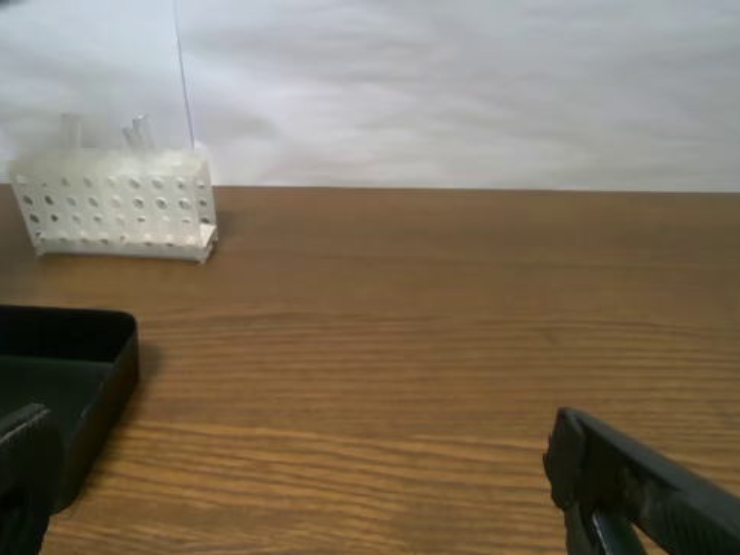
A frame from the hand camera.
Operator: Along the gripper's axis, how far is the white perforated rack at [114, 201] ahead of the jaws? (Unit: inches) Digits only.
Robot: 14.4
Operator: Work out how far left or right the white perforated rack is from the claw. (Unit: inches) Digits only. Positive means left.
Robot: 7.1
